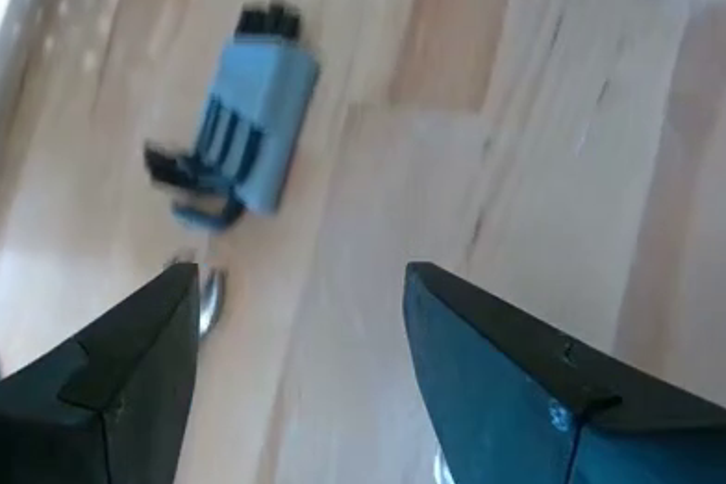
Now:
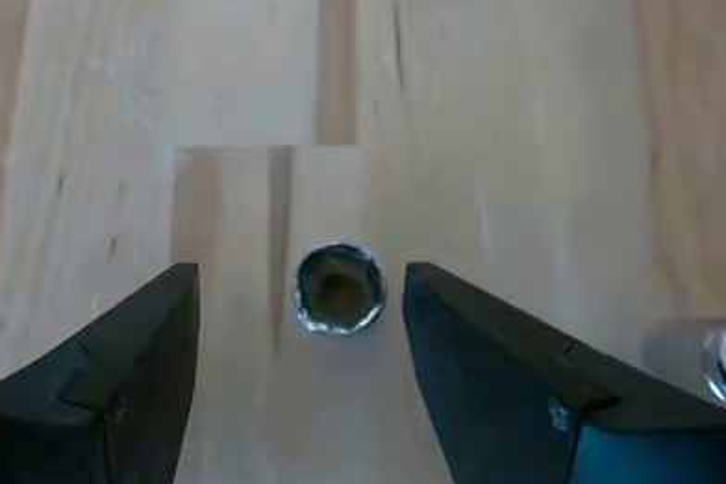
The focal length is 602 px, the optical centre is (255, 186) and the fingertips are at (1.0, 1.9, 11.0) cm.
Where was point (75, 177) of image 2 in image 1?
[572, 26]
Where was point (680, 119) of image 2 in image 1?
out of view
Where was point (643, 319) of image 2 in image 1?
out of view
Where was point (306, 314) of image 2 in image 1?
out of view
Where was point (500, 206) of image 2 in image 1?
out of view
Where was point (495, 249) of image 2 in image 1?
out of view
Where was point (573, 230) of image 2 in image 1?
out of view
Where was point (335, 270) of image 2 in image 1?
out of view
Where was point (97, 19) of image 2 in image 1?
out of view
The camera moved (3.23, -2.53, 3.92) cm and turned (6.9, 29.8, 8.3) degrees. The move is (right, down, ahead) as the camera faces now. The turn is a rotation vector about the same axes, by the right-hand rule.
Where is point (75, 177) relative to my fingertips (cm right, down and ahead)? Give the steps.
Match in image 1: (572, 26)
Lens distortion: small
Without the rotation = (572, 26) rotated by (-6.9, -29.8, -8.3) degrees = (214, 99)
Shift in x = 214 - 75 = 139 px
Pixels from centre = 214 - 255 = -41 px
Depth = (focal length * move right - pixels from centre * move ahead) / shift = (602 * 3.23 - (-41) * 3.92) / 139 = (1944.46 - (-160.72)) / 139 = 2105.18 / 139 = 15.1 cm
Right of the camera = (x - centre x) * depth / focal length = (75 - 255) * 15.1 / 602 = -4.5 cm
Down from the camera = (y - centre y) * depth / focal length = (177 - 186) * 15.1 / 602 = -0.2 cm
Offset = (right, down, depth) - fingertips = (-4.5, -0.2, 15.1) - (1.0, 1.9, 11.0) = (-5.5, -2.1, 4.1) cm
If I closed now, would that point be between the fingertips? no
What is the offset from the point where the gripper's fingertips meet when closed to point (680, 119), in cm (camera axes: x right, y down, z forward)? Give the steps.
Match in image 1: out of view, so can't triangulate
Estimated depth ~ 12.9 cm
Right of the camera = (x - centre x) * depth / focal length = (680 - 255) * 12.9 / 602 = 9.1 cm
Down from the camera = (y - centre y) * depth / focal length = (119 - 186) * 12.9 / 602 = -1.4 cm
Offset = (right, down, depth) - fingertips = (9.1, -1.4, 12.9) - (1.0, 1.9, 11.0) = (8.1, -3.3, 1.9) cm
If I closed now, would that point be between the fingertips? no
